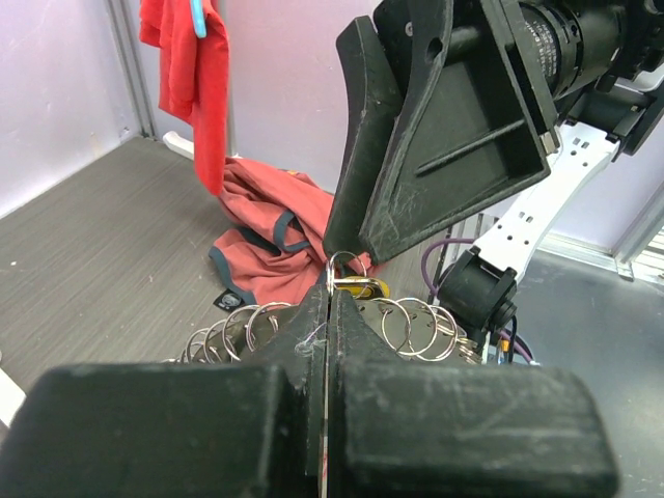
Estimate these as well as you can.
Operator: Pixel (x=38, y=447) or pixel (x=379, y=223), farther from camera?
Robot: Pixel (x=379, y=223).
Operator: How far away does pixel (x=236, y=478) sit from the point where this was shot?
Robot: 1.2 in.
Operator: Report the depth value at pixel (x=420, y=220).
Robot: 5.9 in.
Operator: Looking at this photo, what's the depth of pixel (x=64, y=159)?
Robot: 30.6 in.
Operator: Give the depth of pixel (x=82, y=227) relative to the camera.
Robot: 26.4 in.
